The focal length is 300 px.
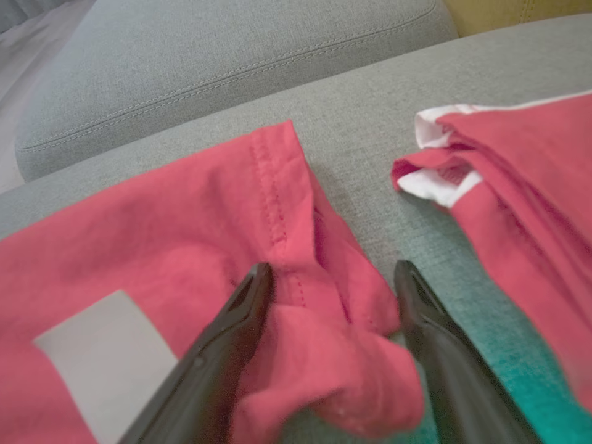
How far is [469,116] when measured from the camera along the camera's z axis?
0.09 m

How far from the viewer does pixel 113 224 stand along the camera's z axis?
0.369ft

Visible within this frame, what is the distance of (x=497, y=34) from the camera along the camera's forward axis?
8.41 inches

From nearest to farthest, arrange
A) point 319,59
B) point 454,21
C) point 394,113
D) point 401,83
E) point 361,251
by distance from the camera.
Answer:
point 361,251 → point 394,113 → point 401,83 → point 319,59 → point 454,21

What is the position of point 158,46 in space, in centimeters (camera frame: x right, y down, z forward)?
(-15.1, -19.4, 36.4)

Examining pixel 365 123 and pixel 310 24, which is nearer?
pixel 365 123

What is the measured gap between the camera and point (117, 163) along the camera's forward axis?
20.5 cm

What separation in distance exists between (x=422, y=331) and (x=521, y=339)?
1.17 inches

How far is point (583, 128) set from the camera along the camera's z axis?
76mm

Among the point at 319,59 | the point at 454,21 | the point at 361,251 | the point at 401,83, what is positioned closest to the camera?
the point at 361,251

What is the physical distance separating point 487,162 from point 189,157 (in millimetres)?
99

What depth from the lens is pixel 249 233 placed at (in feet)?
0.35

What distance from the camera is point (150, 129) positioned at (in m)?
0.34

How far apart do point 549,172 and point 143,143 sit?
229 mm

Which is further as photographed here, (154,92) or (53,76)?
(53,76)

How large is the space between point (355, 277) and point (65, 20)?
310.7cm

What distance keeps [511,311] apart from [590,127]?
5.7cm

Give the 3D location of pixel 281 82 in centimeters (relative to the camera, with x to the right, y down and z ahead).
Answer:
(-1.4, -14.4, 33.0)

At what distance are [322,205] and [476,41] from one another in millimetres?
198

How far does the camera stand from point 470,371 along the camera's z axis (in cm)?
6.1

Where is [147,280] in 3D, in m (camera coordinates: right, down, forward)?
(-0.050, 0.020, 0.107)

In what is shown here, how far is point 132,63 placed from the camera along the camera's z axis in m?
0.36

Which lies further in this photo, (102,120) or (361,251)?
(102,120)
